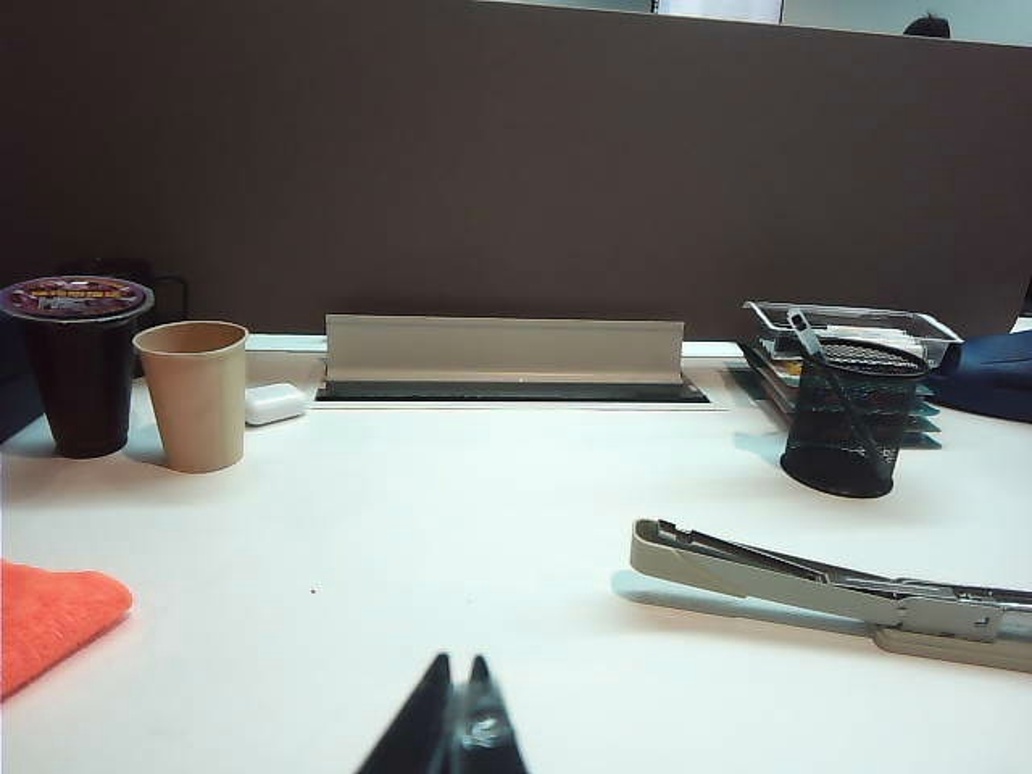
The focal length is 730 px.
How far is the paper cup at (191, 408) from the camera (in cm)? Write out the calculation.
Actual size ~ 10.9 cm
Edge pixels: (191, 321), (191, 471)
Size in pixels = 471 - 321 = 150 px
Depth = focal length * actual size / size in pixels = 730 * 10.9 / 150 = 53.0 cm
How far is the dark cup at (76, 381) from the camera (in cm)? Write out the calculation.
Actual size ~ 12.9 cm
Edge pixels: (76, 276), (76, 457)
Size in pixels = 457 - 276 = 181 px
Depth = focal length * actual size / size in pixels = 730 * 12.9 / 181 = 52.0 cm
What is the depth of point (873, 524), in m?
0.510
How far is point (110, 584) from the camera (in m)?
0.373
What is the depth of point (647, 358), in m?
0.774
